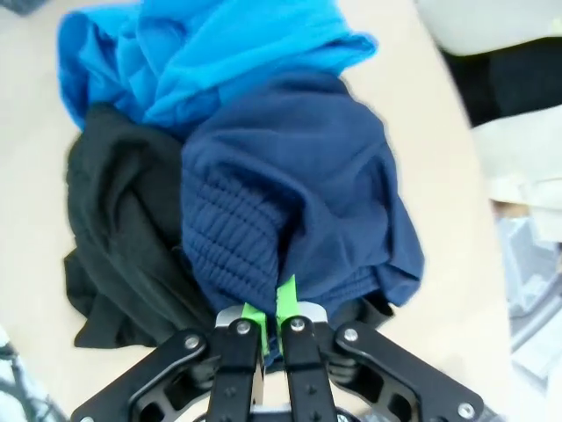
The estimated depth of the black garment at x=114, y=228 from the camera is 180 millimeters.
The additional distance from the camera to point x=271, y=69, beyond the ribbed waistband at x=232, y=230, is 47 millimeters.
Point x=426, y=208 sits 312 millimeters from the camera.
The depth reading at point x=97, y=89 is 213 millimeters.
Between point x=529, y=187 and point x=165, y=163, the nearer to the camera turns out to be point x=165, y=163.
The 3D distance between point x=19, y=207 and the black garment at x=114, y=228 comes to 182 millimeters.
